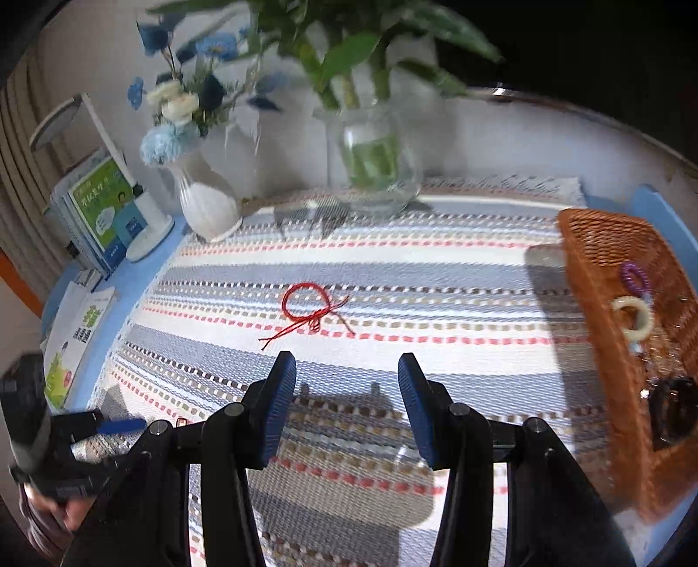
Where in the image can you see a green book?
(107,204)

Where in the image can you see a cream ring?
(633, 318)

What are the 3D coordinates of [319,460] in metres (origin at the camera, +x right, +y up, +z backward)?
(-0.022, -0.129, -0.175)

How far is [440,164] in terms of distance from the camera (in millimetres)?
364

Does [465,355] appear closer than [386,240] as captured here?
Yes

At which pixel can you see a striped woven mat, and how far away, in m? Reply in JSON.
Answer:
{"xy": [393, 270], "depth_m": 0.284}

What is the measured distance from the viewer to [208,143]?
409 mm

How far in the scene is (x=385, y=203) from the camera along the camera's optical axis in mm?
334

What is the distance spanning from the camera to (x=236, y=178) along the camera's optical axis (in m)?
0.466

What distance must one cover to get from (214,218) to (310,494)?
38.4cm

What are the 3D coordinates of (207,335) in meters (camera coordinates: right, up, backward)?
(-0.165, -0.053, -0.284)

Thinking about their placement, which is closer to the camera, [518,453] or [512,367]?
[518,453]

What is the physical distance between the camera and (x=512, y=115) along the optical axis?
265 mm

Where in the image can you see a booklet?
[80,332]

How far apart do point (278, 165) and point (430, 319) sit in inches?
14.63

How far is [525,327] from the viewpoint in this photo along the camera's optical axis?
0.665 ft

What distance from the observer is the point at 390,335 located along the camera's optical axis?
0.770 ft

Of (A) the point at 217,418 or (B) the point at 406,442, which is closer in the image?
(A) the point at 217,418

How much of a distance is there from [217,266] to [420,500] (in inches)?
15.01

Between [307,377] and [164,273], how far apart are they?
0.362 m

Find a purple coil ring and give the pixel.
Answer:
(634, 276)

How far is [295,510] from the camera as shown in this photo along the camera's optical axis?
14.9 cm
